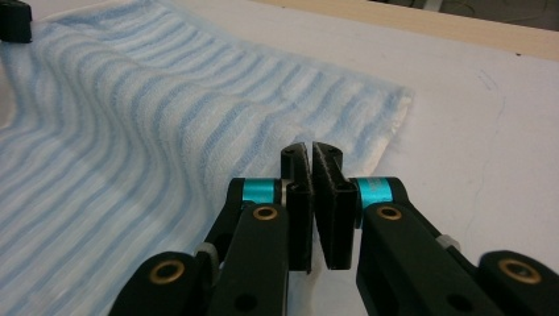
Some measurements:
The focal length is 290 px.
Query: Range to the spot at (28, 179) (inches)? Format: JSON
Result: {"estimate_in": 7}
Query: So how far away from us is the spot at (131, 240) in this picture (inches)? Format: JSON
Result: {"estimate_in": 6}
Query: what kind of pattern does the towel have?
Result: stripes
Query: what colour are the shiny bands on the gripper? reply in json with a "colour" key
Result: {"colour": "teal"}
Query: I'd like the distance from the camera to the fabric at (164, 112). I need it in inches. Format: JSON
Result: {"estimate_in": 6}
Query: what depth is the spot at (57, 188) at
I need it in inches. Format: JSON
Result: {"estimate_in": 7}
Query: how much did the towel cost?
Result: can't tell from the photo
